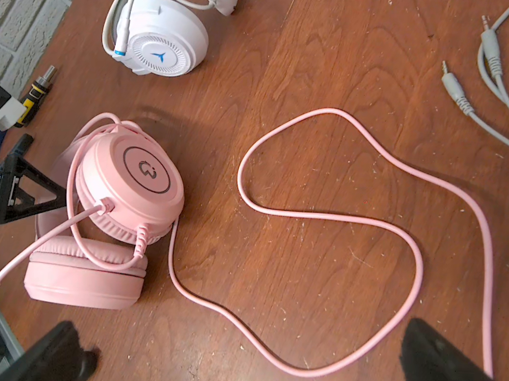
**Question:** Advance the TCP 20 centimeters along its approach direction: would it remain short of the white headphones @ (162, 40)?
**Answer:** Yes

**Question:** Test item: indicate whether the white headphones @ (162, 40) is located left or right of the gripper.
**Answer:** Left

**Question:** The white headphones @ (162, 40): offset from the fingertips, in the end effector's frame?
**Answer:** Left by 7.5 centimeters, up by 3.3 centimeters, forward by 29.2 centimeters

